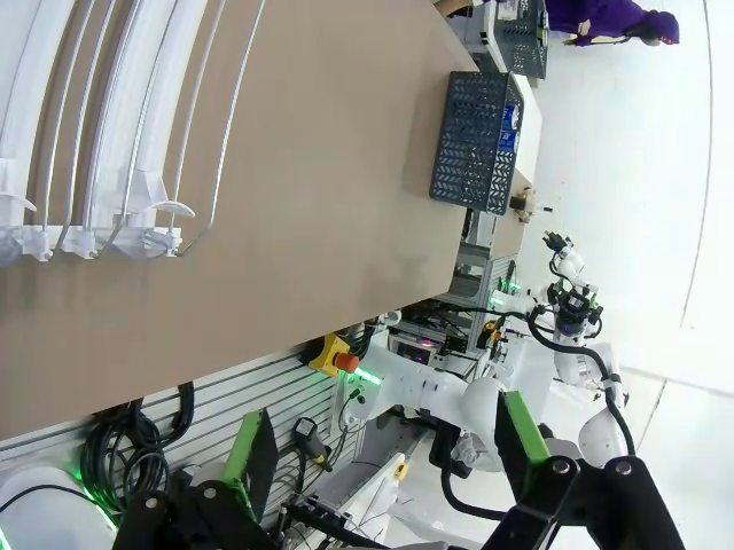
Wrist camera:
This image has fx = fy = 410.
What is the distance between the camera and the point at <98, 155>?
Roughly 23.8 centimetres from the viewpoint.

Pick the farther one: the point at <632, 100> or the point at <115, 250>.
The point at <632, 100>, by depth.

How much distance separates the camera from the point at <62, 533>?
28.2 centimetres from the camera.

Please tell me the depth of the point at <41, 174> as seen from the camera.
Roughly 20.7 centimetres.

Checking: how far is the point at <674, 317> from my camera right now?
Roughly 448.2 centimetres from the viewpoint.

